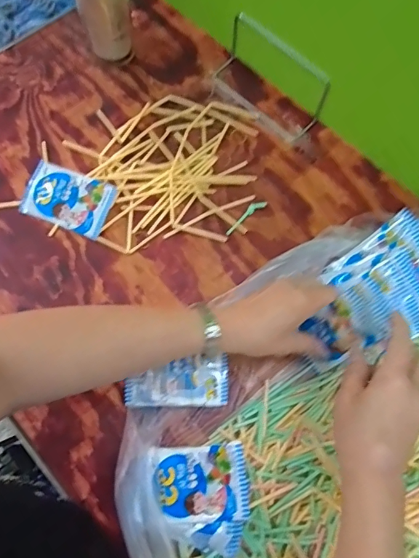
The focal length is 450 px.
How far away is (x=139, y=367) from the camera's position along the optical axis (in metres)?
0.394

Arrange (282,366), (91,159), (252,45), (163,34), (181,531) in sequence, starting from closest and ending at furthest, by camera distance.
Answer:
(181,531) < (282,366) < (91,159) < (163,34) < (252,45)

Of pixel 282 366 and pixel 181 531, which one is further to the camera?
pixel 282 366

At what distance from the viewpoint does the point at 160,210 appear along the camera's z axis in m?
0.548

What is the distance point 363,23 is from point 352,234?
0.578 meters

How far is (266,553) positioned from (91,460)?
0.192 meters

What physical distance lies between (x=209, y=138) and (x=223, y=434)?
36.4 centimetres

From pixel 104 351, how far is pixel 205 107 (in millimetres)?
371

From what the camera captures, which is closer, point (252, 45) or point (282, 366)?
point (282, 366)

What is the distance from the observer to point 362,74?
95.4cm

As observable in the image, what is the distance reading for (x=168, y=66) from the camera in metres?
0.619

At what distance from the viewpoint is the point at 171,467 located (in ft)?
1.452

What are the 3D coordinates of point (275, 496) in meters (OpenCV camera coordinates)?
(0.063, 0.207, 0.425)

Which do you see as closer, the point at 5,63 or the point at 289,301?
the point at 289,301

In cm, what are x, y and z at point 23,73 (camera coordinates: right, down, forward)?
(-24.9, -27.5, 60.9)

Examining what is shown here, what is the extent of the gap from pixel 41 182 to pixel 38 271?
0.360ft

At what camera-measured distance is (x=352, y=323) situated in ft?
1.422

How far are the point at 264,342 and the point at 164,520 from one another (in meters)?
0.191

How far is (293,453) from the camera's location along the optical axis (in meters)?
0.443

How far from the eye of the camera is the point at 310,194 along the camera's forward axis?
0.571 meters

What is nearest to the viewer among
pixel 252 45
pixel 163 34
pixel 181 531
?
pixel 181 531

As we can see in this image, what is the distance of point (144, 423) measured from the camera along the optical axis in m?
0.463

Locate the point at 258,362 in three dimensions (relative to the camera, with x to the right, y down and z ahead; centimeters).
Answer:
(5.4, 9.2, 49.5)
